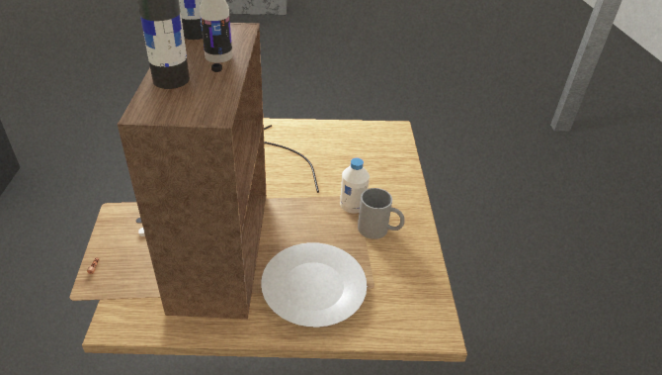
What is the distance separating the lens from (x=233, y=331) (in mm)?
1038

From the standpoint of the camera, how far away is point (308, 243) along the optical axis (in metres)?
1.20

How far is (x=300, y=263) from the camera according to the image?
117.2cm

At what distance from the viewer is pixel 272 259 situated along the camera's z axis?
1.16 metres

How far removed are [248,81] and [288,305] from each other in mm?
476

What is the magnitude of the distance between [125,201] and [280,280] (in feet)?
4.58

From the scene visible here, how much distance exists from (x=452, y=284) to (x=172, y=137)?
1.49 m

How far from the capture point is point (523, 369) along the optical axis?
5.808 ft

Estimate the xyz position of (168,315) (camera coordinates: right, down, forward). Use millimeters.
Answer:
(-328, 257, 1057)

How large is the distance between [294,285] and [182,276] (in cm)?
25.2

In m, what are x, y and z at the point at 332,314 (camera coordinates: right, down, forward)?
(0.002, 0.253, 1.068)

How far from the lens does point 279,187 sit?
1.37 meters

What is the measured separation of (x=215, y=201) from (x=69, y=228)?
1.57 meters

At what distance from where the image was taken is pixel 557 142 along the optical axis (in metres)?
2.75

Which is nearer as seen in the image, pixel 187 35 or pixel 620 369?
pixel 187 35

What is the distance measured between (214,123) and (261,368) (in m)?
1.17

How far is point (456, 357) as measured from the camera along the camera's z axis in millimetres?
1039

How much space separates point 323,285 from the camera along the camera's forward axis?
3.708 feet

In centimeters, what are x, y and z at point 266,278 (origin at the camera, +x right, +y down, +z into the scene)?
(-13.8, 19.3, 112.2)
